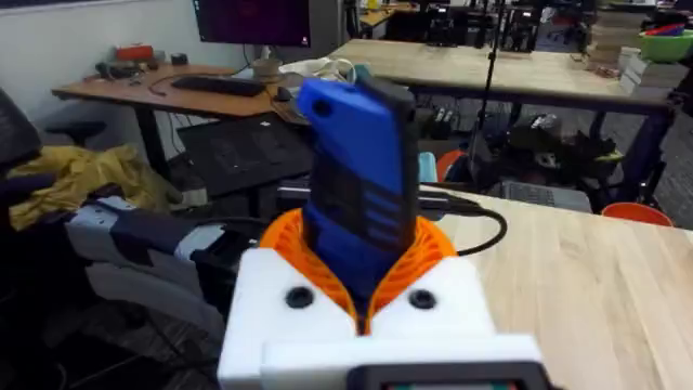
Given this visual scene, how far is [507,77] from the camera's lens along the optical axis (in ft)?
6.052

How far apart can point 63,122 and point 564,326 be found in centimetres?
197.6

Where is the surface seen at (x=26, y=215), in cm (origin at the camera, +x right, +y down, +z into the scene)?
(-105.6, 8.4, 128.6)

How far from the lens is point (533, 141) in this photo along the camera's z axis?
77.63 inches

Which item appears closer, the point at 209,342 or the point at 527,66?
the point at 209,342

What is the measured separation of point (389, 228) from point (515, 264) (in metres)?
0.588

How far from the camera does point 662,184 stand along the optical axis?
90.01 inches

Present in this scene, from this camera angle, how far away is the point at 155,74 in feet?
6.195

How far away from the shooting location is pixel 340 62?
4.936 ft

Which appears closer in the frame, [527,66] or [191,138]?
[191,138]

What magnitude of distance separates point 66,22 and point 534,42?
234.1 centimetres

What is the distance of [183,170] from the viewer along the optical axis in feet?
7.833

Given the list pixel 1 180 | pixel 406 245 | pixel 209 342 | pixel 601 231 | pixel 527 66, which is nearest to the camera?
pixel 406 245

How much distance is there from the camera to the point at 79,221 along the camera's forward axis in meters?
0.432

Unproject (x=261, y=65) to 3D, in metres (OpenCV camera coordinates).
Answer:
(-0.395, -0.545, 1.743)

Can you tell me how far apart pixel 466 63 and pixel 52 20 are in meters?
1.955

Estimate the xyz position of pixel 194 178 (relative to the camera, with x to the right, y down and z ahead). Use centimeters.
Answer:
(-91.7, -6.4, 231.4)

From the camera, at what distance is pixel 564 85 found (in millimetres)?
1743

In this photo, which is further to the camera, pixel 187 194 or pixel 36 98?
pixel 187 194

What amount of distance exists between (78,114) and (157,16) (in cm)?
72.2

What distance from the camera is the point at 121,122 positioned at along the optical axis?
2.062 metres

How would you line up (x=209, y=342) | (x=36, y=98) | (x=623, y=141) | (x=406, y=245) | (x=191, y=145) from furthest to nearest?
1. (x=623, y=141)
2. (x=36, y=98)
3. (x=209, y=342)
4. (x=191, y=145)
5. (x=406, y=245)

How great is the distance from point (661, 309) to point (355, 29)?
9.693ft
